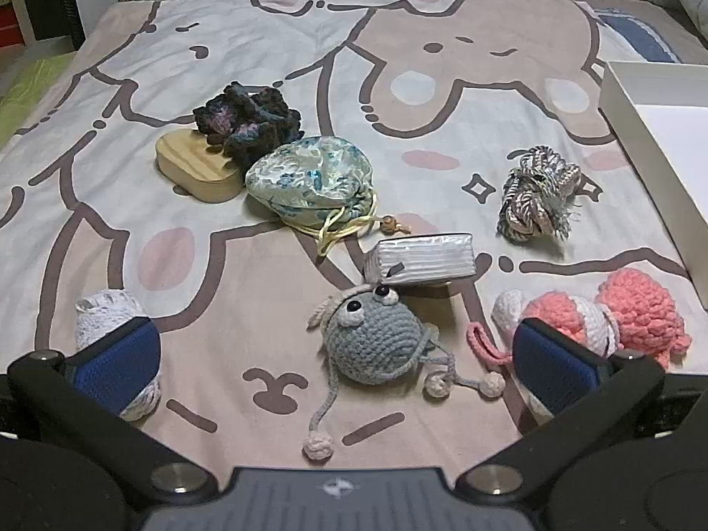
Query: To be at the pink crochet toy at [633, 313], must the wooden block at [208, 174] go farther from the camera or closer to it?
Result: closer
Query: Pick the pink crochet toy as your reference: is the wooden block at [208, 174] to the left or to the right in the frame?
Result: left
Query: Does the wooden block at [208, 174] measure narrower than 0.02 m?
Result: no
